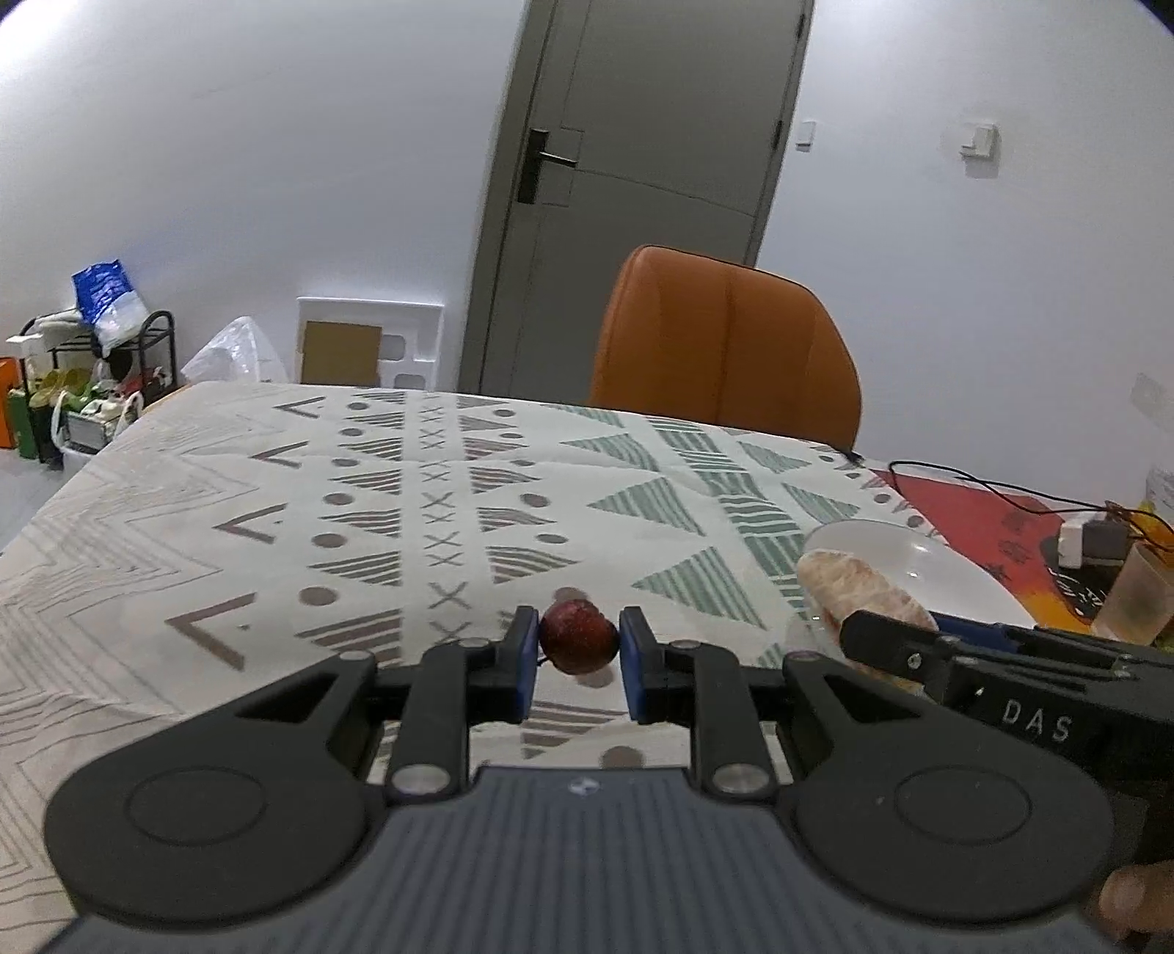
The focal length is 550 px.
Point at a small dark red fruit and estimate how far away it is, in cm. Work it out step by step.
Location: (577, 637)
Opposite edges: (548, 609), (604, 665)
Apparent size = sqrt((604 - 548)^2 + (665 - 609)^2) = 79 px
True size ≈ 2.0 cm
Depth = focal length * true size / apparent size = 550 * 2.0 / 79 = 13.9 cm
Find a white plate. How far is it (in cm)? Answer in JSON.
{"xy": [935, 574], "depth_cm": 33.4}
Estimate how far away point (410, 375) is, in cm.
161.7
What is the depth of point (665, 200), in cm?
151.2
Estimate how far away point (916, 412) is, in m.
1.029
